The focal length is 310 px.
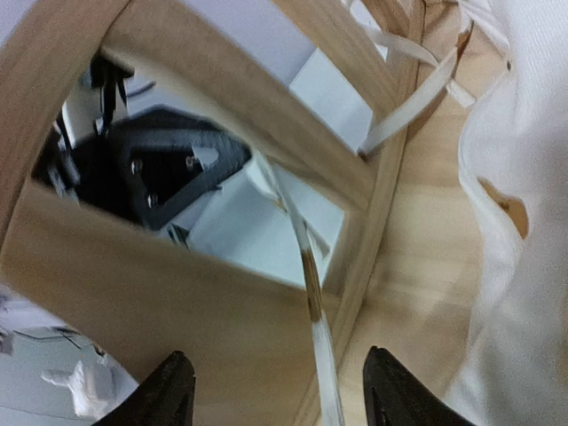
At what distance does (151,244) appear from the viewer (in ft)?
0.29

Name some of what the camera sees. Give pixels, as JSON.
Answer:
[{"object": "cushion tie", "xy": [311, 266]}]

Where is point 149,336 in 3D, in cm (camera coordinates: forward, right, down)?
(8.5, -4.0, 3.9)

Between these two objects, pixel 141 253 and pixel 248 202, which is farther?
pixel 248 202

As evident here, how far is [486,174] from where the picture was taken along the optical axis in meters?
0.10

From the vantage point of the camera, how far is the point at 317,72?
46.8cm

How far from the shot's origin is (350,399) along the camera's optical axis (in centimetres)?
15.2

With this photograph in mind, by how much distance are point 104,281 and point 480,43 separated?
258 millimetres

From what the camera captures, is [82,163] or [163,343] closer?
[163,343]

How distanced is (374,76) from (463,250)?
4.20 inches

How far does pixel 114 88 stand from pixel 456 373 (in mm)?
243

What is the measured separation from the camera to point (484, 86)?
0.16 meters

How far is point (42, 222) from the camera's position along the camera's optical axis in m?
0.06

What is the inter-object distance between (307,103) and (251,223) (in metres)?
0.20

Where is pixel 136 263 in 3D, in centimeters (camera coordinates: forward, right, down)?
(8.4, -4.2, 1.5)

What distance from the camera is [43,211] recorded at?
2.48 inches

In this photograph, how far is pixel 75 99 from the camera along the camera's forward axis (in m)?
0.14

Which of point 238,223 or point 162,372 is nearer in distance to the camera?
point 162,372
